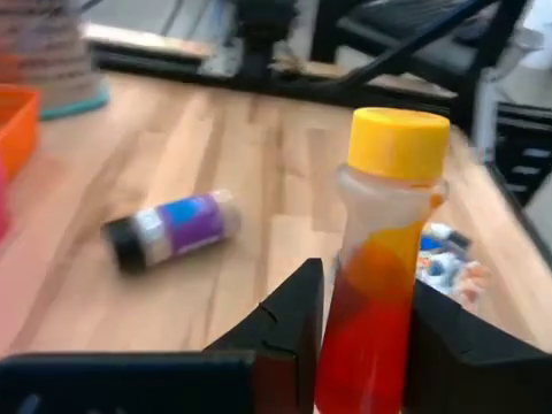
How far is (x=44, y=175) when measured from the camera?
1.346 feet

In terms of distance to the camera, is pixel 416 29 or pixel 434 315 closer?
pixel 434 315

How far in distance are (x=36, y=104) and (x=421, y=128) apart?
46.7 centimetres

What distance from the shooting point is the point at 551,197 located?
6.665ft

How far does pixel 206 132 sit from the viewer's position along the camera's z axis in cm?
51.0

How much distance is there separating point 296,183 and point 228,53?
312 mm

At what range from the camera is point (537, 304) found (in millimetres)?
353

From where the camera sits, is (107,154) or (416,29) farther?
(416,29)

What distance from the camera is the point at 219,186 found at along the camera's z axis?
1.412 feet

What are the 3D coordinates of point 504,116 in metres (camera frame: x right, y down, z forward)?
(0.423, -0.168, 0.648)

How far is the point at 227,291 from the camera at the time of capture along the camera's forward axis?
1.076ft

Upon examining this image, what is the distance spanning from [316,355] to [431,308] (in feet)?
0.095

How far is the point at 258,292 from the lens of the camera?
1.083 ft

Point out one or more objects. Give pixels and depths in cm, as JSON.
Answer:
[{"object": "little yellow-capped sauce bottle", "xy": [375, 270], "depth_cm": 5.9}]

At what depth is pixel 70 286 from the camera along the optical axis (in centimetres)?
31.6

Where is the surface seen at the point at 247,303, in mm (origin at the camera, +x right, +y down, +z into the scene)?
(-23, 82, 321)

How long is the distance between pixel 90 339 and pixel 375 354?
27.5cm

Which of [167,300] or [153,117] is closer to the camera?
[167,300]
